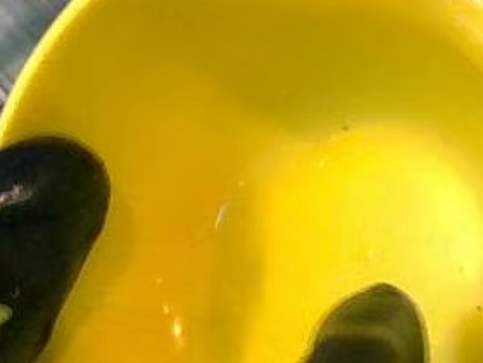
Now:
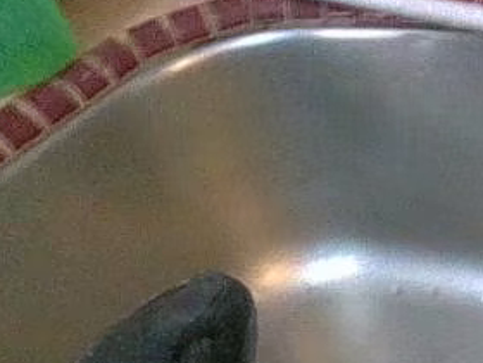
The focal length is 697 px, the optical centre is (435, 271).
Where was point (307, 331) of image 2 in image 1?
out of view
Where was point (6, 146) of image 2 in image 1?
hidden
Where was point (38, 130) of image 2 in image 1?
out of view
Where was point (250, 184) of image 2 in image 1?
out of view
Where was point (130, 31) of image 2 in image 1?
out of view
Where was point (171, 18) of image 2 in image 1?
out of view
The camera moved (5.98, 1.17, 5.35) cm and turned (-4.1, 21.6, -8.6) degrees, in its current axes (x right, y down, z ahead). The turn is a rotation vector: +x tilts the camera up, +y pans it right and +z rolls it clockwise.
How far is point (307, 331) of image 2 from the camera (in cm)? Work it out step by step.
Match in image 1: out of view, so can't triangulate
Depth by eye ≈ 36.6 cm
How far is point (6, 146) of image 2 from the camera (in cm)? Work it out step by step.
Match in image 1: hidden, so can't triangulate
Depth by eye ≈ 26.3 cm
